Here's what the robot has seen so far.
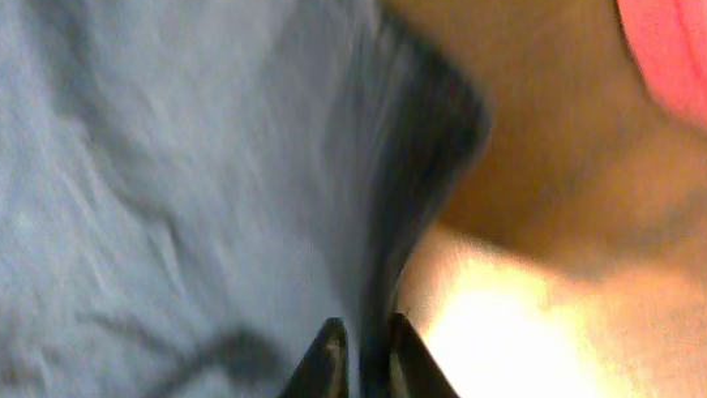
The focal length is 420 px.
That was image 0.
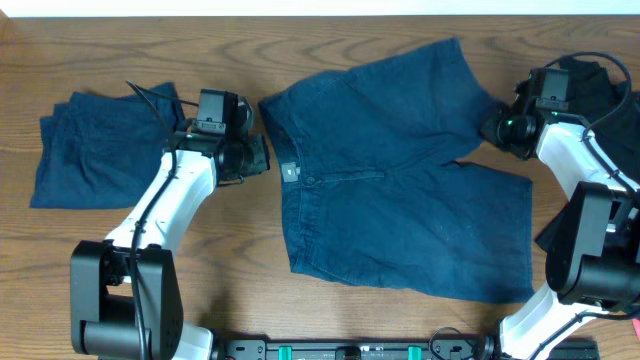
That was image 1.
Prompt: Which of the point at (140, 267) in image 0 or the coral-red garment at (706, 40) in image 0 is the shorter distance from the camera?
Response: coral-red garment at (706, 40) in image 0

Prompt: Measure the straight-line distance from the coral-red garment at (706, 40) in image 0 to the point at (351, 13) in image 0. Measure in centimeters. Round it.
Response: 9

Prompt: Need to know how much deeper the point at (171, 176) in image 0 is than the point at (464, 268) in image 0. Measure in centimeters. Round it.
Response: 3

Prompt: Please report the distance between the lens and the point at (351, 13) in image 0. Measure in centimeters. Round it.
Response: 13

